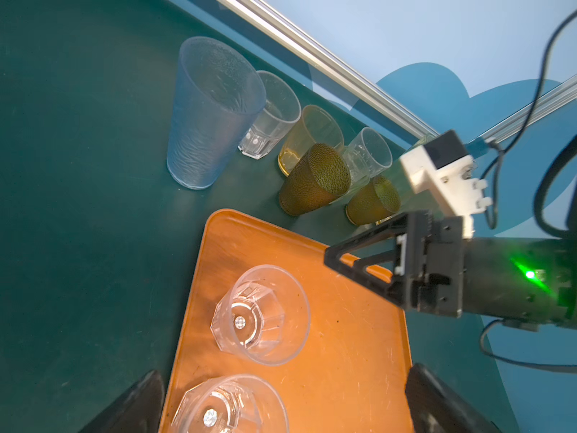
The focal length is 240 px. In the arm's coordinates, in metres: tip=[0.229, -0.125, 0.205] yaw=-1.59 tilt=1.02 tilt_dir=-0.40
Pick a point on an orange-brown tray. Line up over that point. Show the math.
Orange-brown tray: at (339, 386)
Where the gripper would land: (179, 370)
Error right in the image ≈ 0.209 m
Error up in the image ≈ -0.022 m
Image right, in the arm's axes = (cos(yaw), sin(yaw)) = (cos(-1.59), sin(-1.59)) = (-0.019, -1.000)
Image up, in the arm's axes = (-sin(yaw), cos(yaw)) = (1.000, -0.019)
Move = error right × image right + error up × image up = 0.209 × (-0.019, -1.000) + (-0.022) × (1.000, -0.019) = (-0.026, -0.209) m
Goal = tip + move = (0.229, -0.125) + (-0.026, -0.209) = (0.203, -0.334) m
Length of the move = √((-0.026)² + (-0.209)²) = 0.211 m
Already lined up (within 0.02 m)? 0.211 ≥ 0.02, so no
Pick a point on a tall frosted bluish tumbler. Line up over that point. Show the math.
Tall frosted bluish tumbler: at (231, 95)
Where the gripper would land: (179, 370)
Error right in the image ≈ -0.008 m (as if seen from straight overhead; perspective puts the point's pixel right of the landing spot)
Error up in the image ≈ 0.260 m
Image right, in the arm's axes = (cos(yaw), sin(yaw)) = (cos(-1.59), sin(-1.59)) = (-0.019, -1.000)
Image up, in the arm's axes = (-sin(yaw), cos(yaw)) = (1.000, -0.019)
Move = error right × image right + error up × image up = -0.008 × (-0.019, -1.000) + 0.260 × (1.000, -0.019) = (0.260, 0.003) m
Goal = tip + move = (0.229, -0.125) + (0.260, 0.003) = (0.489, -0.122) m
Length of the move = √(0.260² + 0.003²) = 0.260 m
Already lined up (within 0.02 m)? 0.260 ≥ 0.02, so no
